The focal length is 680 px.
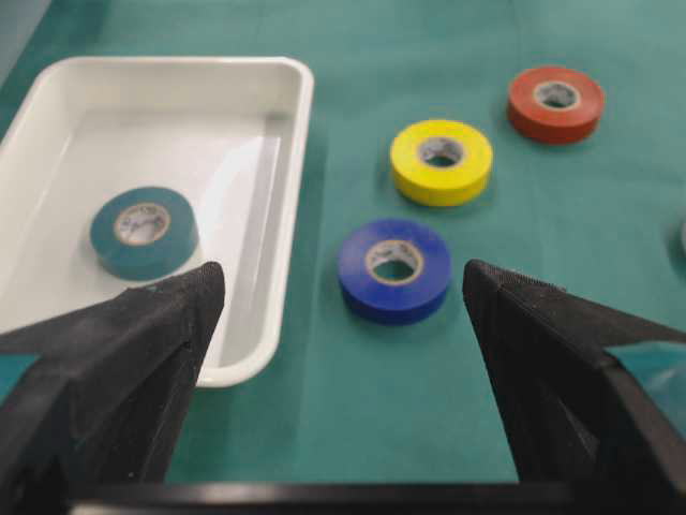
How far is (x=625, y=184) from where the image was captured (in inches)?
19.86

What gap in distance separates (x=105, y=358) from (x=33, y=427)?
15 millimetres

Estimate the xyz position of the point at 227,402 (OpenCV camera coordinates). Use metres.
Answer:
(-0.063, 0.090, 0.407)

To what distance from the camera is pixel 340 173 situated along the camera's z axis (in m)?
0.52

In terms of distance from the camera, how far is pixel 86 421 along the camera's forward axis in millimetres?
94

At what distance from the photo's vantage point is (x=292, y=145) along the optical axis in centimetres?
48.8

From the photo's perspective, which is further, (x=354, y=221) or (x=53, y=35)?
(x=53, y=35)

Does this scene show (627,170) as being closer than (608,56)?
Yes

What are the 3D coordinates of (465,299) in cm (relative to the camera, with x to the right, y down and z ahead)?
(3.2, 1.2, 16.4)

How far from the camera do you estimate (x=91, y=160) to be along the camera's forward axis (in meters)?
0.55

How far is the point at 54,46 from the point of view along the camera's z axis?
0.65 metres

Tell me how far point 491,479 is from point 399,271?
0.15 m

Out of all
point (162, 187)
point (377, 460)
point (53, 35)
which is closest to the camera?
point (377, 460)

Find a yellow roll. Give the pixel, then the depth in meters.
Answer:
[442, 161], 0.525 meters

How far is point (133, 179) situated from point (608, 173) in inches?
14.25

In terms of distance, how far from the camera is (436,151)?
20.64 inches

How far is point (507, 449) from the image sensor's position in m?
0.38

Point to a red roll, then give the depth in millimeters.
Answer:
[556,104], 549 millimeters

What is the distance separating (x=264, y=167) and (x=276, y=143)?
28mm
